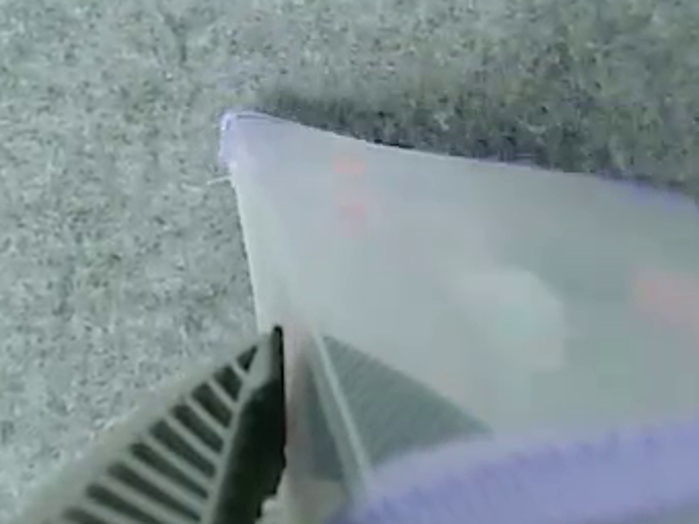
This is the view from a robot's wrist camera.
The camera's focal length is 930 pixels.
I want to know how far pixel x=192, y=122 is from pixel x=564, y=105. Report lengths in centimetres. That's roughly 11.9 cm.
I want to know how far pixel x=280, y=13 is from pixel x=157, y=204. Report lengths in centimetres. That's roughly 7.3 cm.
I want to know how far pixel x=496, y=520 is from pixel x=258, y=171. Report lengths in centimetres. That's roughly 17.8 cm.
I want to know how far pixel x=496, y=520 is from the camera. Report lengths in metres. Estimated at 0.093 m.
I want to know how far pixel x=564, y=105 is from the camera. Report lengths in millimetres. Looks like 295 mm.
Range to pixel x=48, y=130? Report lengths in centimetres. Depth: 29.0 cm.
